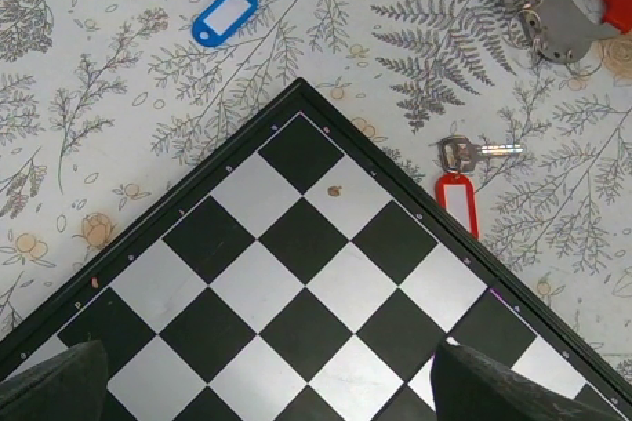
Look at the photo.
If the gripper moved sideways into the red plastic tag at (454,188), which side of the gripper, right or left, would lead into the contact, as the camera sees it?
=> Right.
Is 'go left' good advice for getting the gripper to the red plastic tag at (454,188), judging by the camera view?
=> No.
